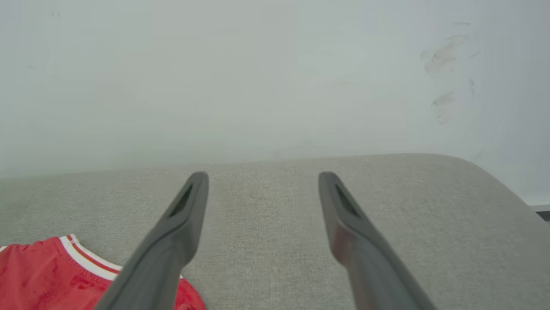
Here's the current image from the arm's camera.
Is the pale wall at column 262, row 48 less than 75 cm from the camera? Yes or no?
yes
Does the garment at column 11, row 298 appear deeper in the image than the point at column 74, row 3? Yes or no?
no
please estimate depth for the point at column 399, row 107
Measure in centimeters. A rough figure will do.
59 cm
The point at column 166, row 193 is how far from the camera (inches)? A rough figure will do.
15 in
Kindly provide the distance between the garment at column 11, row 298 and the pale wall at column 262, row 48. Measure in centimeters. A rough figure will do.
50 cm
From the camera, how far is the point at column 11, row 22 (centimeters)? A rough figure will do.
50 cm
